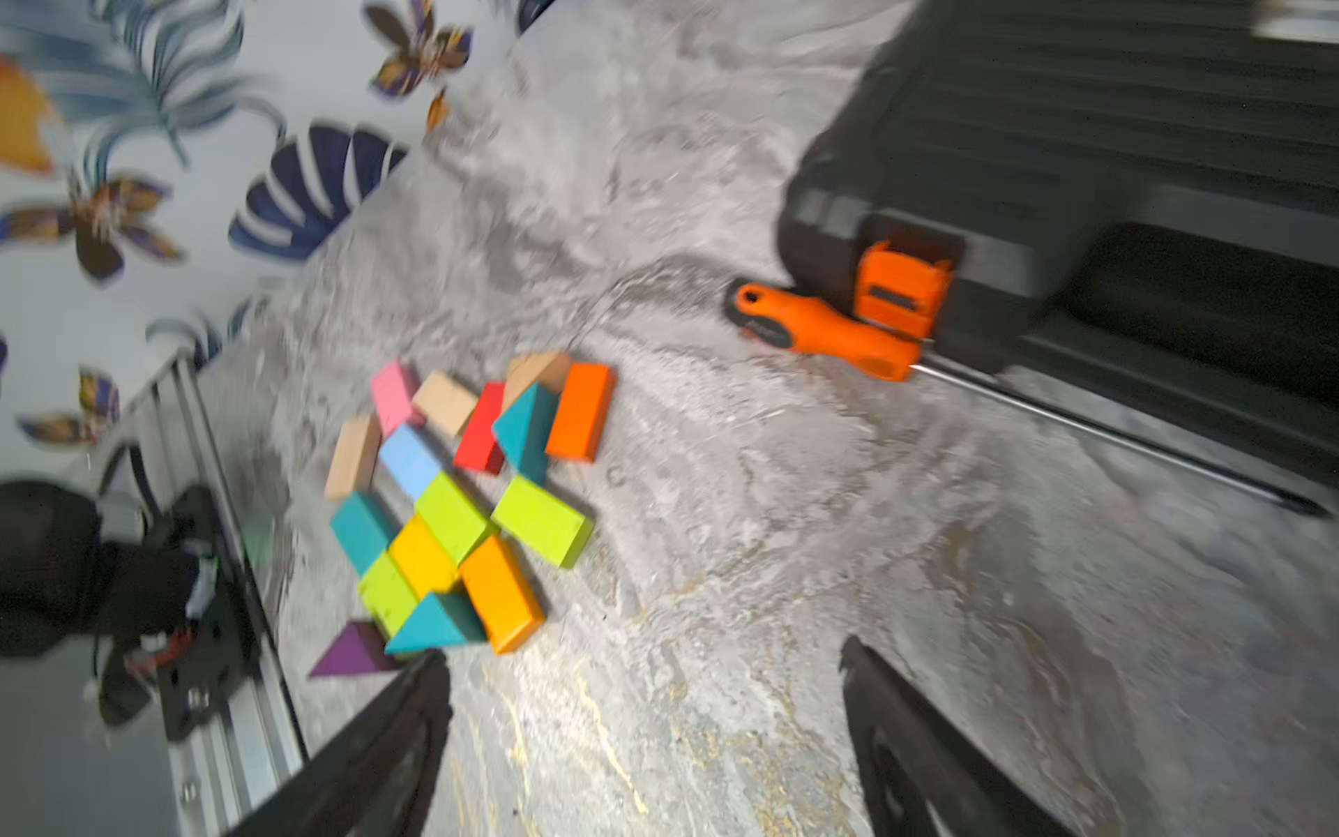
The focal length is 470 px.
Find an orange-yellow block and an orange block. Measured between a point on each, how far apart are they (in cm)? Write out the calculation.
Orange-yellow block: pixel (583, 408), depth: about 30.4 cm
Orange block: pixel (499, 591), depth: about 27.2 cm
Offset across the image: about 10.8 cm
Depth offset = 30.4 - 27.2 = 3.2 cm
Distance = sqrt(offset across the image^2 + depth offset^2) = sqrt(10.8^2 + 3.2^2) = 11.3 cm
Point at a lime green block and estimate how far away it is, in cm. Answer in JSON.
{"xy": [537, 518], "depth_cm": 28.3}
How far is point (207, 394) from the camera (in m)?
0.485
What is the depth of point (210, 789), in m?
0.298
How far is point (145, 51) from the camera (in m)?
0.413
